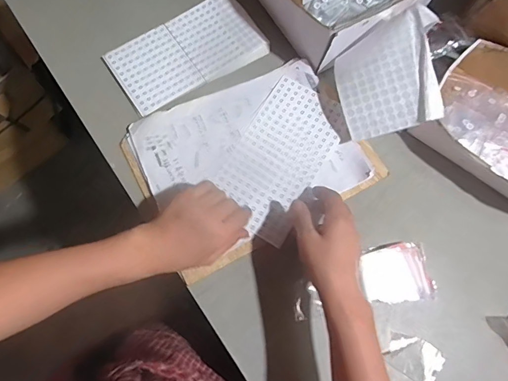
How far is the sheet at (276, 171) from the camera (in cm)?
54.7
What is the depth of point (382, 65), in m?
0.514
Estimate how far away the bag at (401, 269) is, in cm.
50.6
